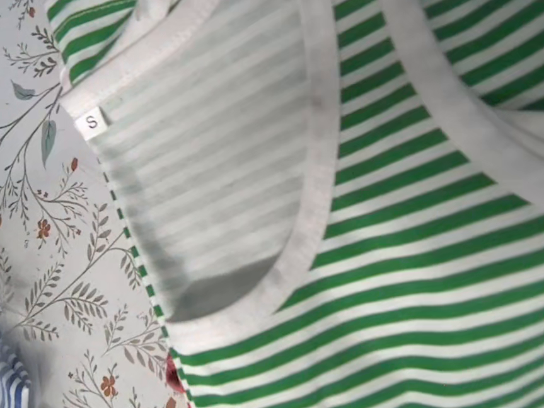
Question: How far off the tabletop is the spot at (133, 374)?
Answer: About 0.000 metres

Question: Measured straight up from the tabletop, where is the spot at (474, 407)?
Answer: About 0.045 metres

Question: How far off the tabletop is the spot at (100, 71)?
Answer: About 0.080 metres

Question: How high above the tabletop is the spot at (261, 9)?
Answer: About 0.076 metres

